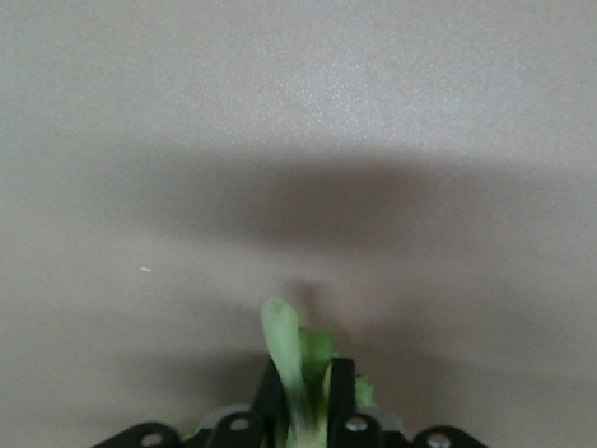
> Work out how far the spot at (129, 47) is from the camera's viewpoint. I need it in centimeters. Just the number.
17.0
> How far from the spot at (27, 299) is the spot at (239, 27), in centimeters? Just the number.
12.4
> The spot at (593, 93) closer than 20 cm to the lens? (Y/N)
Y
